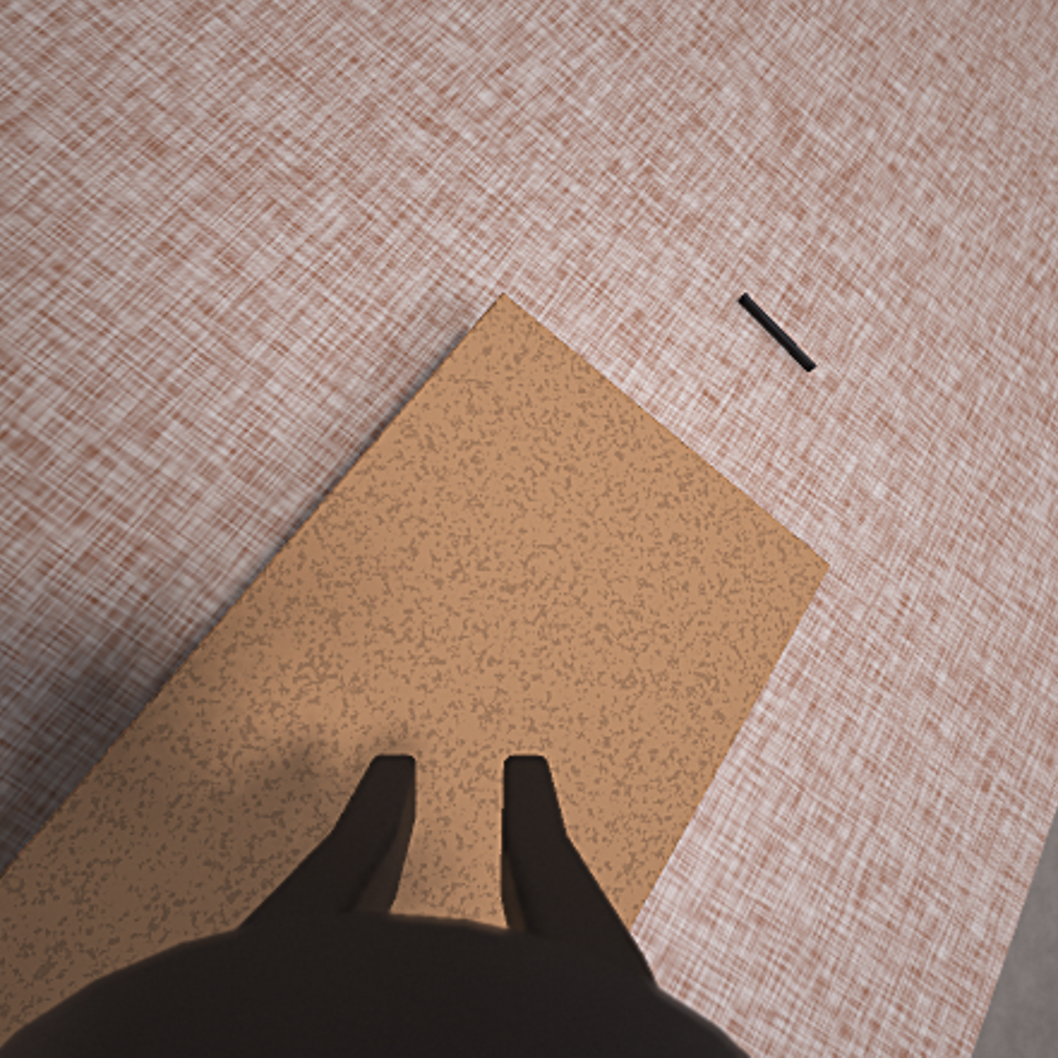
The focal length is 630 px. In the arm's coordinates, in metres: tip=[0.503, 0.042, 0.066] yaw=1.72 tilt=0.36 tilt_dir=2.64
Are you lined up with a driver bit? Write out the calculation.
Driver bit: at (776, 332)
Spot straight below the gripper: (429, 725)
Error right in the image ≈ 0.136 m
Error up in the image ≈ 0.141 m
Image right, in the arm's axes = (cos(yaw), sin(yaw)) = (cos(1.72), sin(1.72)) = (-0.149, 0.989)
Image up, in the arm's axes = (-sin(yaw), cos(yaw)) = (-0.989, -0.149)
Move = error right × image right + error up × image up = 0.136 × (-0.149, 0.989) + 0.141 × (-0.989, -0.149) = (-0.160, 0.113) m
New position = tip + move = (0.503, 0.042) + (-0.160, 0.113) = (0.343, 0.155) m
Length of the move = √((-0.160)² + 0.113²) = 0.196 m
Lined up (within 0.02 m)? 0.196 ≥ 0.02, so no
